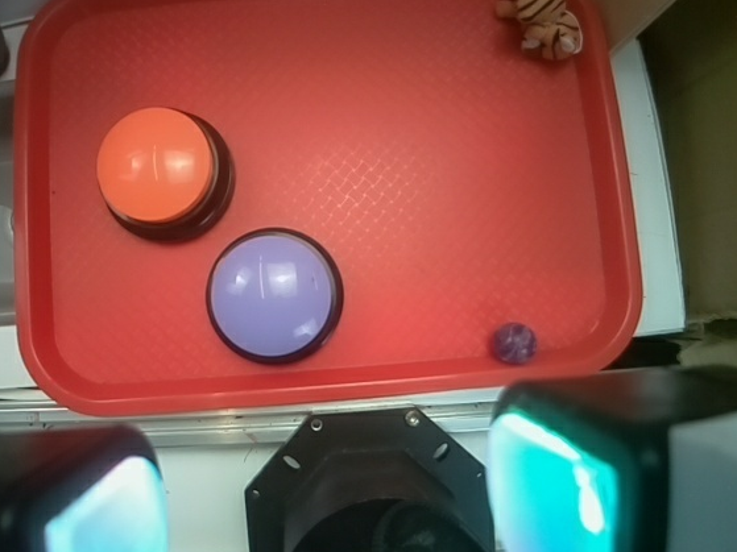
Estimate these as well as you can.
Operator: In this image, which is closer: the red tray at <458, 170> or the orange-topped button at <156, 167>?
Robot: Between the red tray at <458, 170> and the orange-topped button at <156, 167>, the lens is nearest to the orange-topped button.
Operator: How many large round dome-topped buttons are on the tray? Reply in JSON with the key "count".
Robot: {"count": 2}
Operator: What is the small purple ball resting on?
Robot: The small purple ball is resting on the red tray.
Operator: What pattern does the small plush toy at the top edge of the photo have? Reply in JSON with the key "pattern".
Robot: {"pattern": "stripes"}
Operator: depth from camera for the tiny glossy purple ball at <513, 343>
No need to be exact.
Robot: From the lens, the tiny glossy purple ball at <513, 343> is about 274 millimetres away.
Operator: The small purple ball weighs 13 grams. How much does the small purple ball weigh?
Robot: 13 grams
